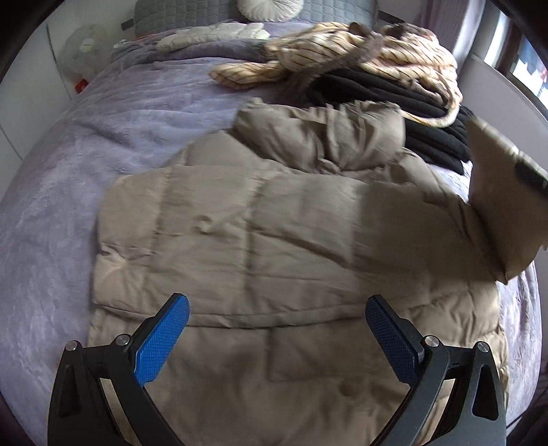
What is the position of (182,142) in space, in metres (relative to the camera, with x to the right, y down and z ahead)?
(-0.157, -0.160, 0.318)

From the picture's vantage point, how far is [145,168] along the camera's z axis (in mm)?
290

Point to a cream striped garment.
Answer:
[394,61]

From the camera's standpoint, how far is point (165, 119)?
354 millimetres

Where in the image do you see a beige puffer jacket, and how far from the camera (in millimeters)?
(274,223), 185 millimeters

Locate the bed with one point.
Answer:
(69,192)

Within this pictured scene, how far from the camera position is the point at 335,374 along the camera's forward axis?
14.7 cm

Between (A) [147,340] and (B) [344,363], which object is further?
(B) [344,363]

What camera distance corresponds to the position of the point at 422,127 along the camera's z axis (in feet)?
0.959

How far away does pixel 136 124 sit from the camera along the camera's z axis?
0.351 m

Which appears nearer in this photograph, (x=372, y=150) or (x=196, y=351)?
(x=196, y=351)

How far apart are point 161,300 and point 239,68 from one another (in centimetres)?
48.2

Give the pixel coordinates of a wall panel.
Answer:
[507,93]

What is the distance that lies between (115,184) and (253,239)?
0.199 meters

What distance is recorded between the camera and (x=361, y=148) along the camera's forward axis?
0.232m

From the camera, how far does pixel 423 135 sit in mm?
298

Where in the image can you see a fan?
(84, 48)

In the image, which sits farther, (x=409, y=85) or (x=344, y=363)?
(x=409, y=85)

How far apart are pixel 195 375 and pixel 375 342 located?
163mm

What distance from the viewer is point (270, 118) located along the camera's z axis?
0.238m

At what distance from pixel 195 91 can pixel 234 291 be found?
0.490 metres

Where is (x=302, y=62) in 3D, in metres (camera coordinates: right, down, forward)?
(0.055, -0.331, 0.304)
